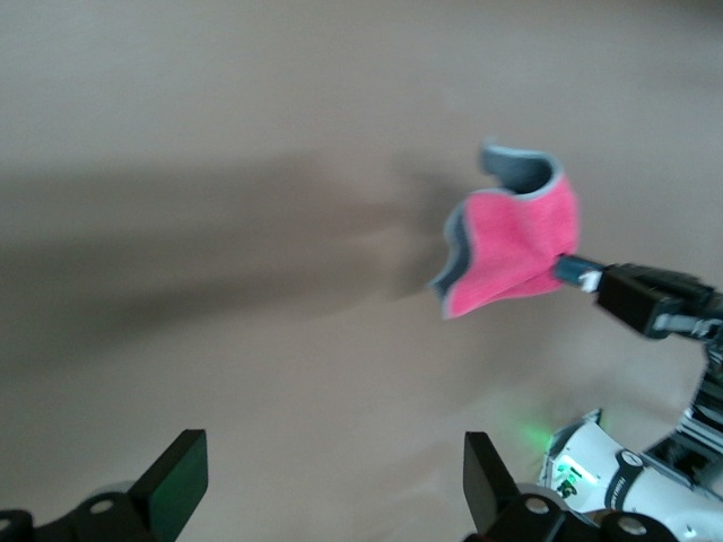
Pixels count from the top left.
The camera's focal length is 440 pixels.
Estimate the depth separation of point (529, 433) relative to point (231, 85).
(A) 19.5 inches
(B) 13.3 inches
(A)
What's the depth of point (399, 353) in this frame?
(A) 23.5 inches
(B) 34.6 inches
(A)
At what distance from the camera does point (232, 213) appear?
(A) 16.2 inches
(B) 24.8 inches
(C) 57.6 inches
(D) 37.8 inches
(A)
